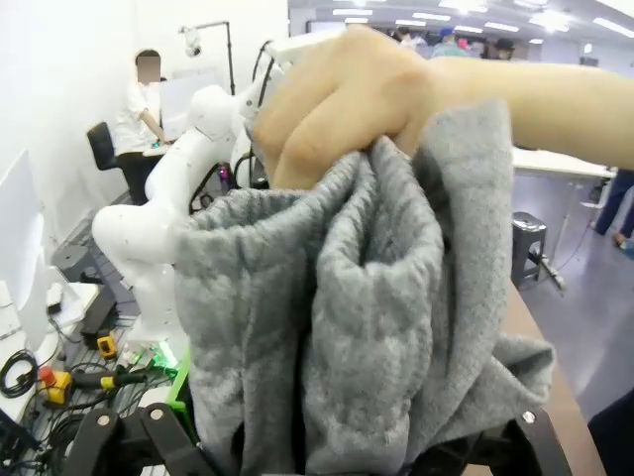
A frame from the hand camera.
- How far away does the point at (582,18) sit from the point where this was shot?
- 361.9cm
- So how far away from us is the point at (178,324) in this picture?
- 76.3cm
- Report the depth value at the point at (573,22).
- 397.6cm
- please estimate depth for the point at (63,179)
- 250.8cm
- So how far away from us is the point at (37,407) in this picture?
- 61.1cm
- Does the point at (163,283) lie beyond 98cm of the camera? Yes or no?
- no
